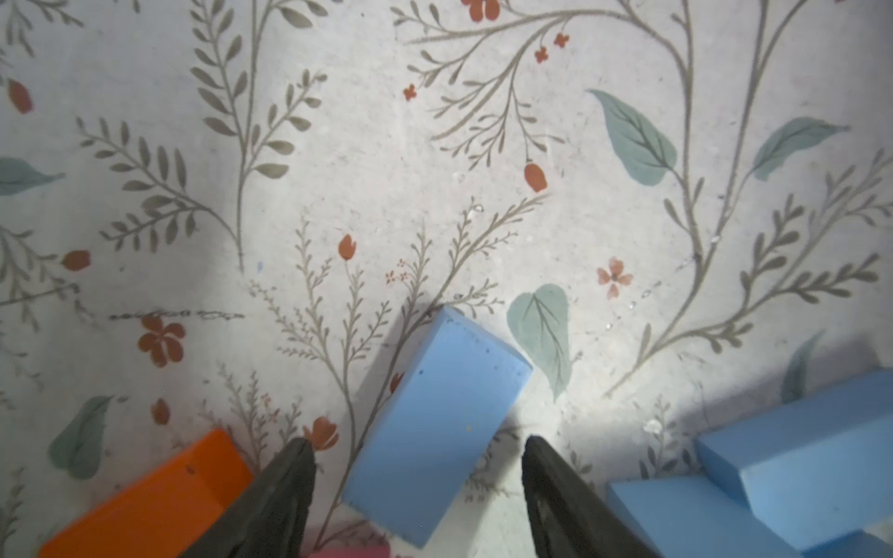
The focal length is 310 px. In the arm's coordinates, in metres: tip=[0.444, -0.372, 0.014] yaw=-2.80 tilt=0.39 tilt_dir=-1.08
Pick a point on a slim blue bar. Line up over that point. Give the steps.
Slim blue bar: at (466, 376)
Where the gripper would land: (425, 452)
Error right in the image: about 0.012 m
Error up in the image: about 0.023 m
Image right, in the arm's axes = (cos(yaw), sin(yaw)) = (cos(-2.80), sin(-2.80)) = (-0.942, -0.335)
Image up, in the arm's axes = (-sin(yaw), cos(yaw)) = (0.335, -0.942)
Move = error right * image right + error up * image up = 0.012 * (-0.942, -0.335) + 0.023 * (0.335, -0.942) = (-0.004, -0.026) m
Target = tip + move = (0.444, -0.372) + (-0.004, -0.026) = (0.440, -0.398) m
Distance to move = sqrt((-0.004)^2 + (-0.026)^2) = 0.026 m
Lined up to begin with (within 0.02 m)? 0.026 >= 0.02, so no
